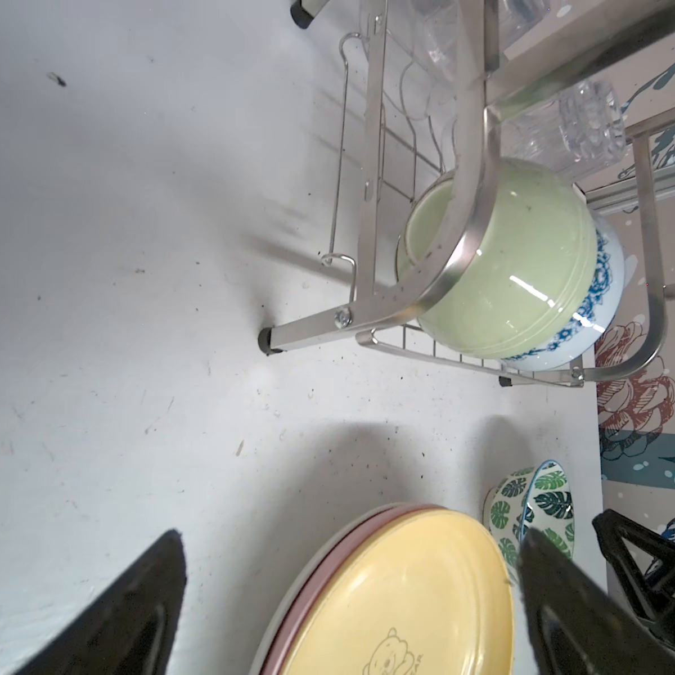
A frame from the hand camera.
the yellow plate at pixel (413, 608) offset from fingertips: Right: 4.5 cm, down: 18.3 cm and forward: 8.7 cm
the leaf-print bowl at pixel (526, 490) left-right relation to gripper: Right
TCP lateral offset to the pale green bowl at pixel (518, 293): Right: 8.2 cm
the pale green bowl at pixel (518, 293) distance along gripper axis: 10.6 cm
the blue-white patterned bowl at pixel (593, 317) left-right relation to gripper: Right
EE-frame vertical error the pale green bowl at pixel (518, 293): Up: 2.1 cm
tool tip to the blue-white patterned bowl at pixel (593, 317) along axis: 14.9 cm
